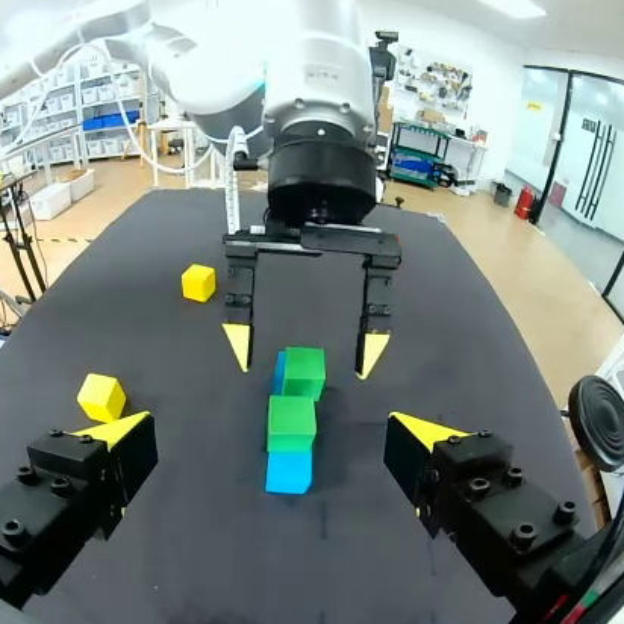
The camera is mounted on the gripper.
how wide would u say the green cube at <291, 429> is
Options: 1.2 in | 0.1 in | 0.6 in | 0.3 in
1.2 in

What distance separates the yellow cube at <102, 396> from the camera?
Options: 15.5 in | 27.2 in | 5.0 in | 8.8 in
8.8 in

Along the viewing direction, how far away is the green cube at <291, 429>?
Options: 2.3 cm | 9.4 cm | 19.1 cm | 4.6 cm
19.1 cm

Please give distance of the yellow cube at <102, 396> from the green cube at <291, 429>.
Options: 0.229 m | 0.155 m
0.155 m

